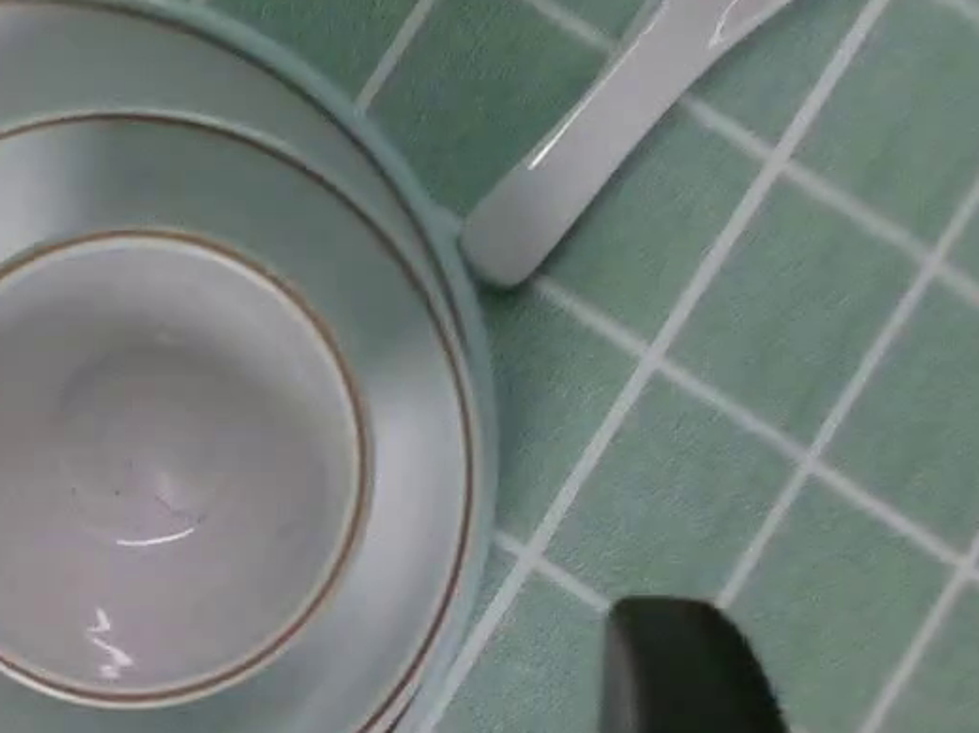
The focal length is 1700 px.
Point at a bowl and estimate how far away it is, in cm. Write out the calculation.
Pixel: (129, 424)
Opposite edges: (131, 231), (131, 707)
Span in the image = 707 - 231 = 476 px
Physical span ≈ 9.5 cm
Depth = focal length * physical span / span in the image = 1700 * 9.5 / 476 = 33.9 cm
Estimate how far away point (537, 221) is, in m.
0.345
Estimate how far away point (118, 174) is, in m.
0.308
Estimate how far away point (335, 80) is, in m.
0.353
